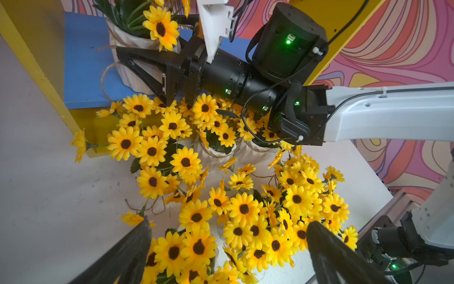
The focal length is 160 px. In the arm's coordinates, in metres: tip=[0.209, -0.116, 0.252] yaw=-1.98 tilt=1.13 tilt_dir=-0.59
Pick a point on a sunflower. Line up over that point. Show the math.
Sunflower: pixel (125, 140)
Where the gripper would land: (197, 243)
Gap right in the picture ≈ -0.097 m
Gap up in the picture ≈ 0.095 m
Picture right, in the arm's axes = (cos(yaw), sin(yaw)) = (cos(-1.98), sin(-1.98)) = (-0.398, -0.917)
Picture up, in the arm's axes = (-sin(yaw), cos(yaw)) = (0.917, -0.398)
Move = gap right × picture right + gap up × picture up = -0.097 × (-0.398, -0.917) + 0.095 × (0.917, -0.398) = (0.126, 0.051) m
Goal = tip + move = (0.209, -0.116) + (0.126, 0.051) = (0.335, -0.065) m
Distance to move = √(0.126² + 0.051²) = 0.136 m
Lined up before moving (within 0.02 m)? 0.136 ≥ 0.02, so no
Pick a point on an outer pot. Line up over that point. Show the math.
Outer pot: pixel (120, 38)
Where the gripper would land: (197, 243)
Gap right in the picture ≈ -0.126 m
Gap up in the picture ≈ 0.186 m
Picture right, in the arm's axes = (cos(yaw), sin(yaw)) = (cos(-1.98), sin(-1.98)) = (-0.398, -0.917)
Picture up, in the arm's axes = (-sin(yaw), cos(yaw)) = (0.917, -0.398)
Move = gap right × picture right + gap up × picture up = -0.126 × (-0.398, -0.917) + 0.186 × (0.917, -0.398) = (0.221, 0.042) m
Goal = tip + move = (0.209, -0.116) + (0.221, 0.042) = (0.430, -0.074) m
Distance to move = √(0.221² + 0.042²) = 0.225 m
Lined up before moving (within 0.02 m)? 0.225 ≥ 0.02, so no
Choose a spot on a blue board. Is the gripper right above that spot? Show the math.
Blue board: pixel (87, 62)
Where the gripper would land: (197, 243)
Gap right in the picture ≈ -0.189 m
Gap up in the picture ≈ 0.214 m
Picture right, in the arm's axes = (cos(yaw), sin(yaw)) = (cos(-1.98), sin(-1.98)) = (-0.398, -0.917)
Picture up, in the arm's axes = (-sin(yaw), cos(yaw)) = (0.917, -0.398)
Move = gap right × picture right + gap up × picture up = -0.189 × (-0.398, -0.917) + 0.214 × (0.917, -0.398) = (0.271, 0.088) m
Goal = tip + move = (0.209, -0.116) + (0.271, 0.088) = (0.480, -0.028) m
Distance to move = √(0.271² + 0.088²) = 0.285 m
Lined up (within 0.02 m)? 0.285 ≥ 0.02, so no
